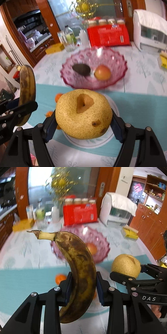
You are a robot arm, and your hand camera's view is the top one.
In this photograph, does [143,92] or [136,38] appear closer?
[143,92]

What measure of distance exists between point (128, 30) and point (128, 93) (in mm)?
535

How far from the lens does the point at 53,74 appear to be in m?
0.440

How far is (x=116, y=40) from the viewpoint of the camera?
432 millimetres

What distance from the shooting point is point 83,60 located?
39.9 cm

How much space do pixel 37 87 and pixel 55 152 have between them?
1.201 feet

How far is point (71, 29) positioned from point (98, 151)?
0.773 m

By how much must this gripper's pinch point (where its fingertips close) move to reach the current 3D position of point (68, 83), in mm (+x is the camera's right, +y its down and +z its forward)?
(-53, -47, 143)

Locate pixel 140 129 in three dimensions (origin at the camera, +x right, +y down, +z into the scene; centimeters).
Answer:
(6.3, 5.0, 5.8)

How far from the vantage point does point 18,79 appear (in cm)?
108.2

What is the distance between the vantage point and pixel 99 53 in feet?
1.264

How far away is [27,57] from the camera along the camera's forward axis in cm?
105.9

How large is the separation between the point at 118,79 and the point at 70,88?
0.205 m

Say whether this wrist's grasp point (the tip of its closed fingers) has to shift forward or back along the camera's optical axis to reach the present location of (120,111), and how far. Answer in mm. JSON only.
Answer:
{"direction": "forward", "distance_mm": 102}

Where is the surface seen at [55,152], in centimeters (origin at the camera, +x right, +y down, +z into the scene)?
(-10.1, 24.0, 17.9)

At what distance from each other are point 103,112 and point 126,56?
1.443ft

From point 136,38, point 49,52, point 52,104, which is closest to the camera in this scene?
point 52,104

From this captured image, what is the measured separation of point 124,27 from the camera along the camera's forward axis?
0.373 meters

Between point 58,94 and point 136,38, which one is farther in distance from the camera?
point 136,38

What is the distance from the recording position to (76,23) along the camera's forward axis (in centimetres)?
57.1

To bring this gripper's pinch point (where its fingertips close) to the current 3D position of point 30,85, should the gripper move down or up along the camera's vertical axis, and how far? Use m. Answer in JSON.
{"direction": "up", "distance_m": 0.042}

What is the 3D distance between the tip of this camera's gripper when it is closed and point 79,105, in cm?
4.9

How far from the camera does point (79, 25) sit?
0.580 metres

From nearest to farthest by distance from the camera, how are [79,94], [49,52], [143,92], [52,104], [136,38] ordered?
[79,94] < [143,92] < [52,104] < [136,38] < [49,52]

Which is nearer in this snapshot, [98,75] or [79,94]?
[79,94]

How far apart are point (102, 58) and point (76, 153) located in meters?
0.423

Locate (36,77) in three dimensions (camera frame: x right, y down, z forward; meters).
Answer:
(-0.331, -0.047, 0.481)
